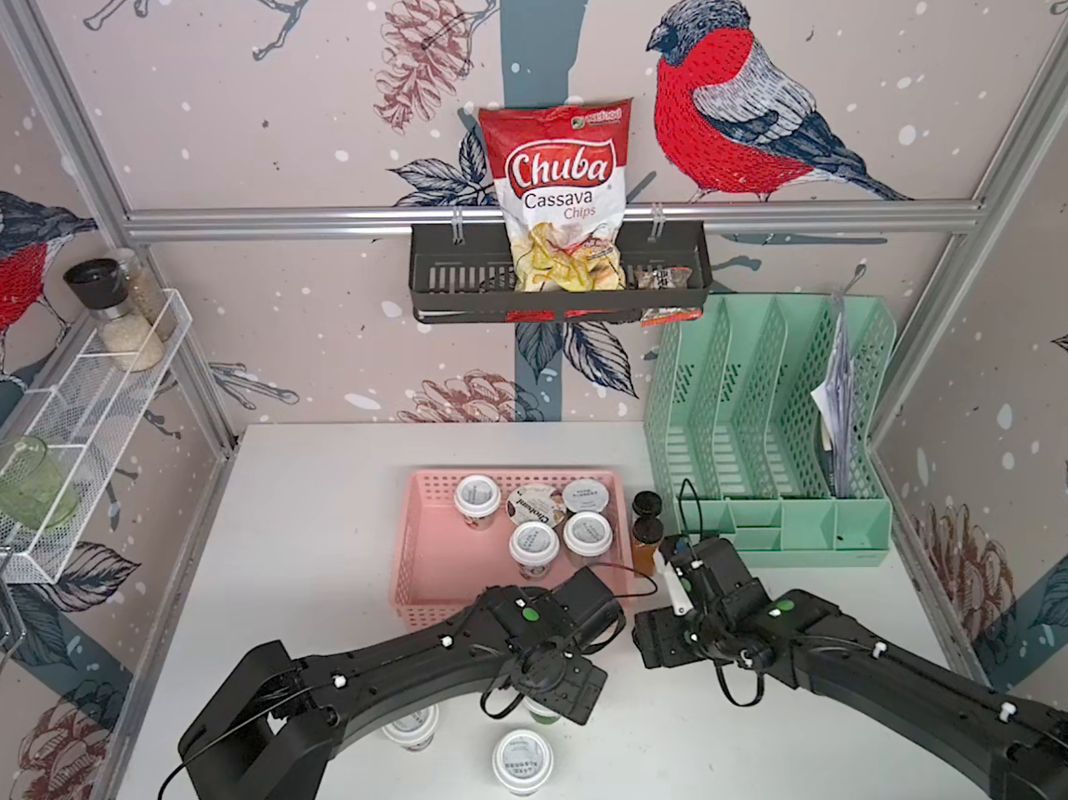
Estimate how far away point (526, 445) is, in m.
1.25
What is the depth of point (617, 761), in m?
0.87
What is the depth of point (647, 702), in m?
0.91
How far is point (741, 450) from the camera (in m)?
1.20
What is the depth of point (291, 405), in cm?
123.7
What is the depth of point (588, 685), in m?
0.77
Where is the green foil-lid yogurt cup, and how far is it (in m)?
(581, 496), 1.063 m
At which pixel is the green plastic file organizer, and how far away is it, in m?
(758, 413), 1.121 m
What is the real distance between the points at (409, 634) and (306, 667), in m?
0.09
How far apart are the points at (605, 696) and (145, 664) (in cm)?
68.1
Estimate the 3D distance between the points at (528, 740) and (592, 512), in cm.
35.3
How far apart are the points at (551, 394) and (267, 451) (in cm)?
52.9
